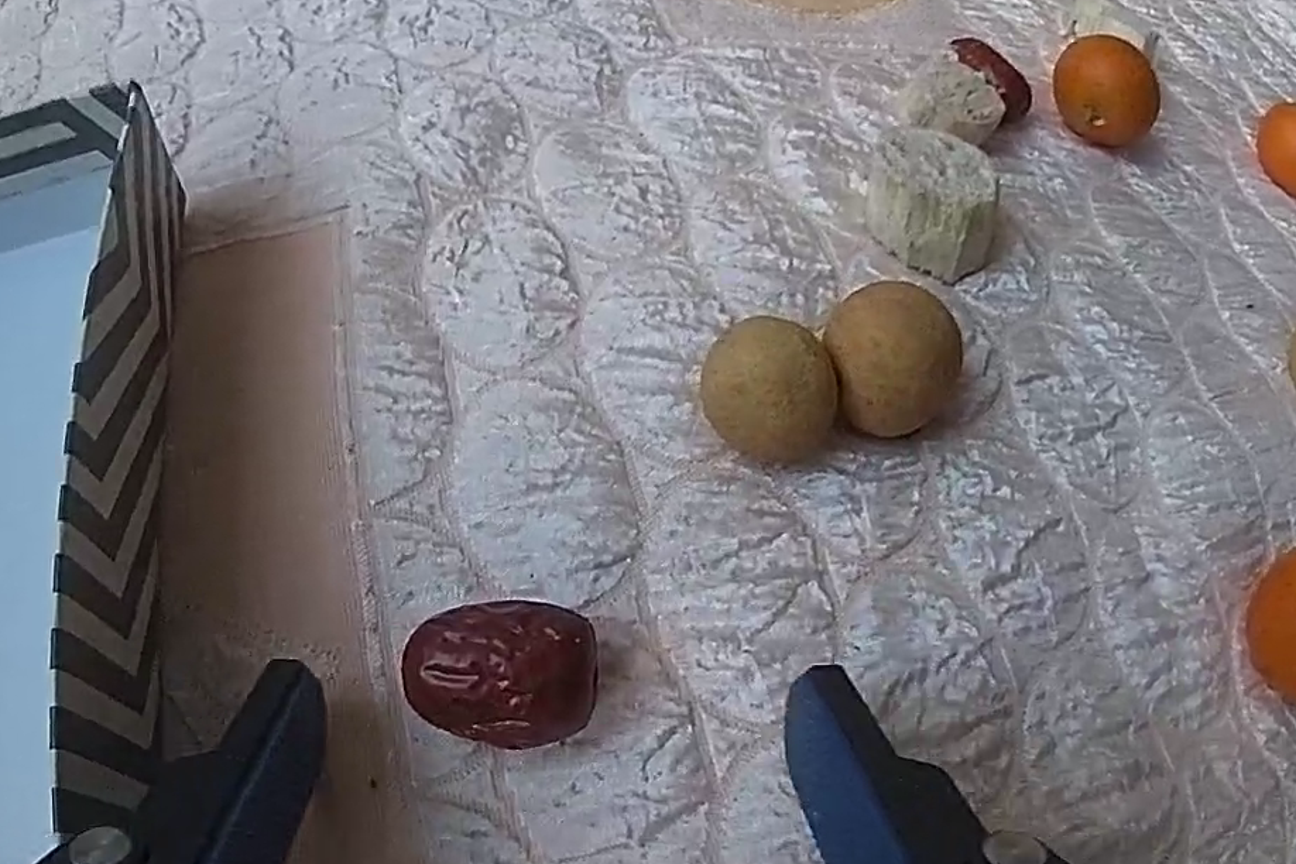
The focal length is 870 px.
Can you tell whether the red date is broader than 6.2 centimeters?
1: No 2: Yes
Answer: 1: No
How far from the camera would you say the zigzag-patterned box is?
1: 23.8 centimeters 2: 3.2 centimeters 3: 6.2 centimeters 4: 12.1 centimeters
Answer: 4: 12.1 centimeters
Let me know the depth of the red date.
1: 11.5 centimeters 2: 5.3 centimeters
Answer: 1: 11.5 centimeters
